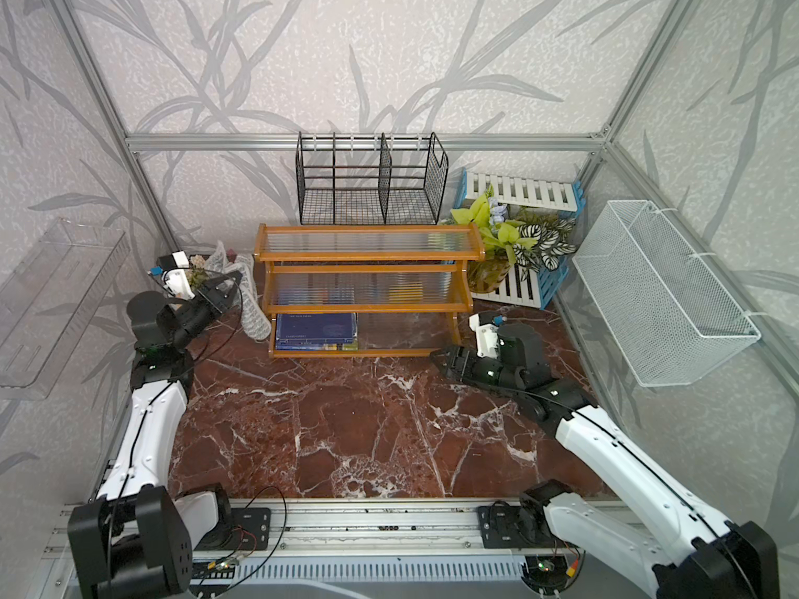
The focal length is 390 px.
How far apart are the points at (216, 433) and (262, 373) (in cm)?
17.1
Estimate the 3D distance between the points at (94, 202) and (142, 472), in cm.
69.1
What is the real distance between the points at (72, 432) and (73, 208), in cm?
47.0
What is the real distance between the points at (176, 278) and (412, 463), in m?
0.614
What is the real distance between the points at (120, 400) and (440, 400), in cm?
79.7
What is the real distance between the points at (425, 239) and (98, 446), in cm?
93.8
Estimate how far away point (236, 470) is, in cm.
82.5
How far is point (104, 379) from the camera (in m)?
0.910
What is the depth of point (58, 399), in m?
0.771
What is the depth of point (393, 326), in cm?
105.9
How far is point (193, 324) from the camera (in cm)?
66.0
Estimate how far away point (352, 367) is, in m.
0.979
